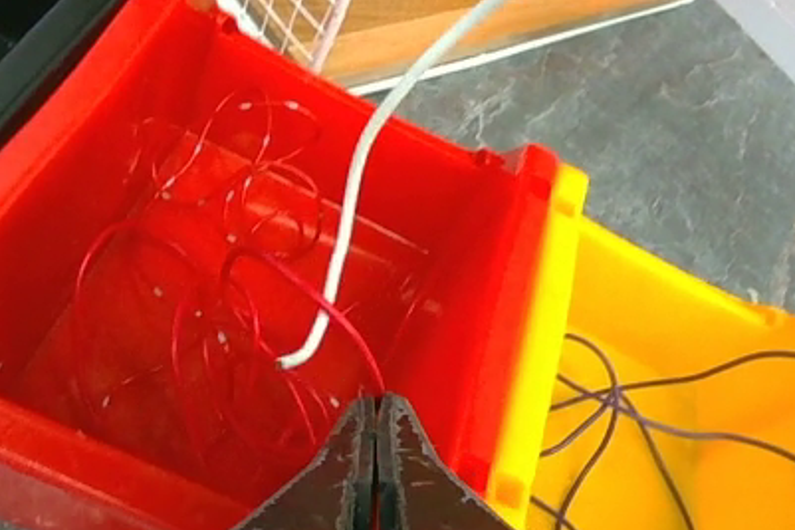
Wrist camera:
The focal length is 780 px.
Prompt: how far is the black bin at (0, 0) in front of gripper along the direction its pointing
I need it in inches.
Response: 6.4 in.

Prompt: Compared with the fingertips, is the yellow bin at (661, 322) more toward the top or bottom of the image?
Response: Top.

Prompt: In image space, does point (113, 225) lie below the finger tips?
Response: No.

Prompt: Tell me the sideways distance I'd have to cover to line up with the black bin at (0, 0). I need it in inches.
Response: 4.9 in to the left.

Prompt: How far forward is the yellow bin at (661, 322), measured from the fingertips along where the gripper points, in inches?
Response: 3.9 in.

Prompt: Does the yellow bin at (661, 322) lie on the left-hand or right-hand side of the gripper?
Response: Right.

